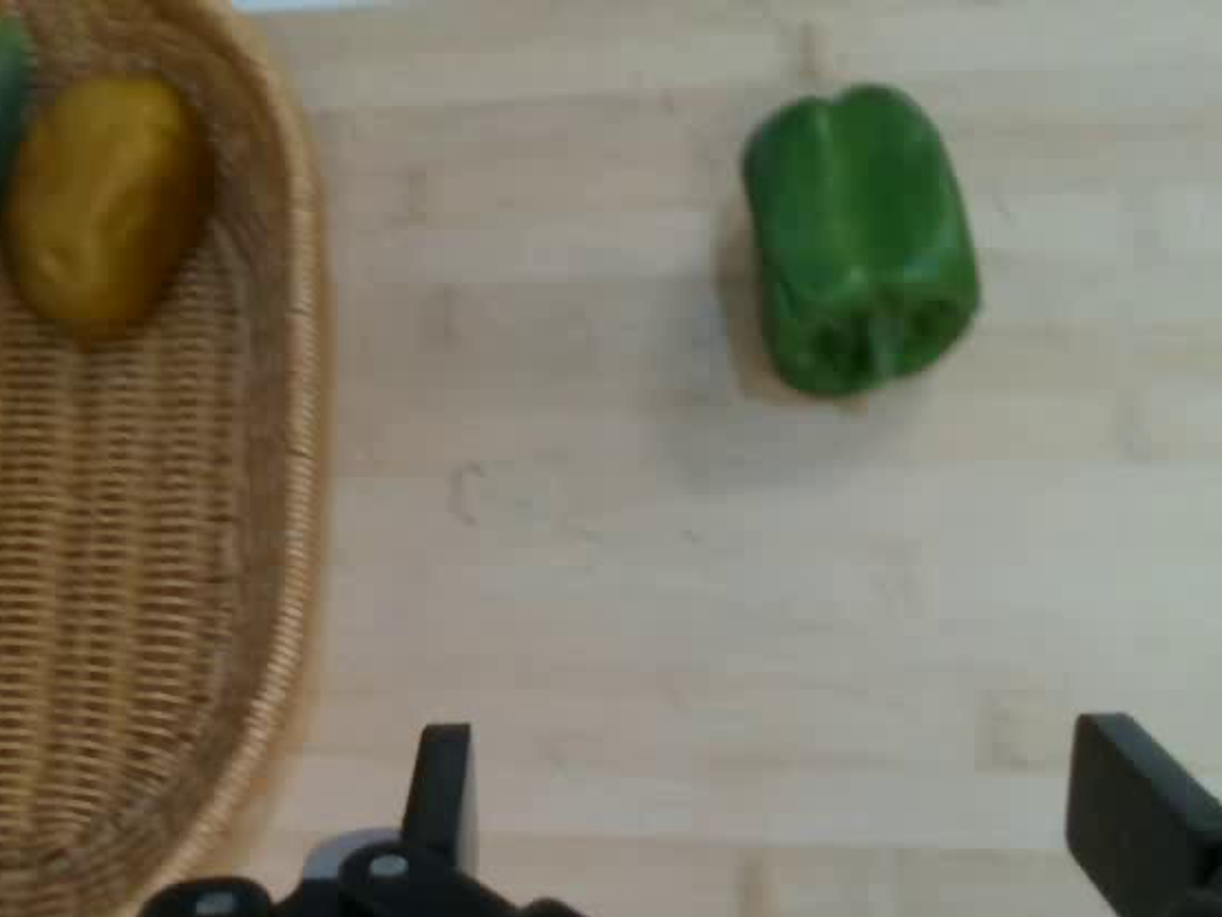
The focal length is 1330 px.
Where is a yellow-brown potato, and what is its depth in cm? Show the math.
Pixel: (113, 171)
Endpoints: (35, 309), (175, 89)
Size in the image = sqrt((175 - 35)^2 + (309 - 89)^2) = 261 px
Physical size: about 8.9 cm
Depth = focal length * physical size / size in the image = 1330 * 8.9 / 261 = 45.4 cm
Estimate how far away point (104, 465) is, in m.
0.474
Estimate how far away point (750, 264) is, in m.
0.466
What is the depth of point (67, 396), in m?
0.484
